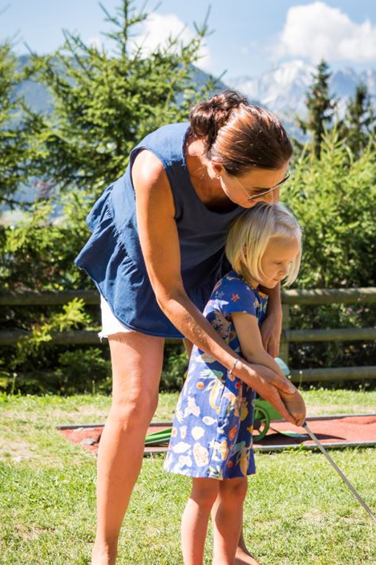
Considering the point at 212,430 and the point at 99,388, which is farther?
the point at 99,388

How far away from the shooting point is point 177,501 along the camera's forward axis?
3882 millimetres

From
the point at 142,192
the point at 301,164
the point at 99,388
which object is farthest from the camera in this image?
the point at 301,164

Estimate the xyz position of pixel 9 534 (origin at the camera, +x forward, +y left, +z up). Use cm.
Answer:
(338, 74, -104)

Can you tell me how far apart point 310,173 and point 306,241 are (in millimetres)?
831

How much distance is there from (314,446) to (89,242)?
2.60 meters

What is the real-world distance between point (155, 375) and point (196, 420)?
25 cm

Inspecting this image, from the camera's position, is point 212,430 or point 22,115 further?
point 22,115

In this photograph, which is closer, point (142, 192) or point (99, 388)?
point (142, 192)

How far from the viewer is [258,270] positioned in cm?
291

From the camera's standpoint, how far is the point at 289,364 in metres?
8.42

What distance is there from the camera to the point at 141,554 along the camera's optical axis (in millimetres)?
3186

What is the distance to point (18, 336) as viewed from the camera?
24.7 feet

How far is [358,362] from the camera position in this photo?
869cm

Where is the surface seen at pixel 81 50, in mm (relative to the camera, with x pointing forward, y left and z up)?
(8417, 1086, 2358)

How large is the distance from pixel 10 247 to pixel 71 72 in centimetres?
201

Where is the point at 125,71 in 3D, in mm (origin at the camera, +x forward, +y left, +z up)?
(8368, 634, 2137)

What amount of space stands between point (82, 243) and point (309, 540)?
499 centimetres

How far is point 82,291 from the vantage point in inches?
305

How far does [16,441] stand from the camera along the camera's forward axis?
17.3 ft

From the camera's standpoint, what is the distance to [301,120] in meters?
34.8

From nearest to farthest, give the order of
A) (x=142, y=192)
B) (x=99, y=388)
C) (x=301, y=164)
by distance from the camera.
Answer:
(x=142, y=192) → (x=99, y=388) → (x=301, y=164)

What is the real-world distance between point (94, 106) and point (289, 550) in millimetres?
5844
